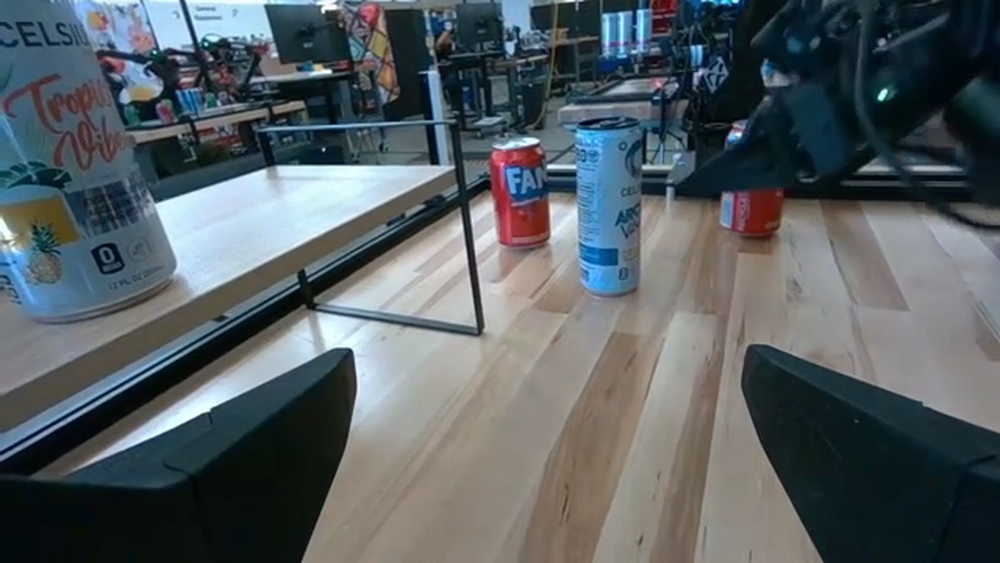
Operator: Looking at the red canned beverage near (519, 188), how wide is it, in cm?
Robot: 6.3 cm
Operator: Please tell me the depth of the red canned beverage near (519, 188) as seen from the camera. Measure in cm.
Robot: 57.3 cm
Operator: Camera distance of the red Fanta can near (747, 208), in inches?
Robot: 22.1 in
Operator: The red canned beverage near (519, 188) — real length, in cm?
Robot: 12.3 cm
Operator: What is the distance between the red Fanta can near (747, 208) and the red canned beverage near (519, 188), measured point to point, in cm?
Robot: 25.5 cm
